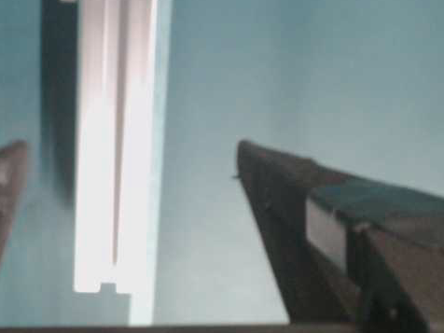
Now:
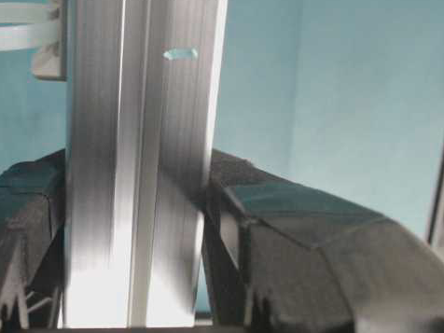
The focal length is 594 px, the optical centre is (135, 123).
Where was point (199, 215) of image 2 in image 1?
moved
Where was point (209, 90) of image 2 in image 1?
moved
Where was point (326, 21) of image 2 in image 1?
out of view
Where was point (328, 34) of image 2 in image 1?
out of view
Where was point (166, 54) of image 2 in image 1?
moved
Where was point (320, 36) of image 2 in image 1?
out of view
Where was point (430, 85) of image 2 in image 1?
out of view
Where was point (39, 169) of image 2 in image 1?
on the gripper
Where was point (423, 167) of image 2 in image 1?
out of view
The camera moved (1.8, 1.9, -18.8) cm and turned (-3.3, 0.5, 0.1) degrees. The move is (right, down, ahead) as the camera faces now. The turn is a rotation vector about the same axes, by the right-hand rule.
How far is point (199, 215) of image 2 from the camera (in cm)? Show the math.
In image 1: it moved, so can't triangulate
Estimated depth ≈ 12.6 cm
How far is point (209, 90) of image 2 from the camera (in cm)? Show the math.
In image 1: it moved, so can't triangulate
Estimated depth ≈ 12.0 cm
